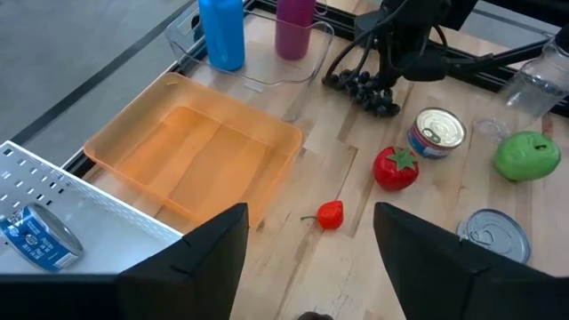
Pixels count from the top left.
[INFO] the orange tray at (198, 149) distance from fingertips: 15.7 inches
[INFO] fingertips to the blue can at (36, 232): 13.5 inches
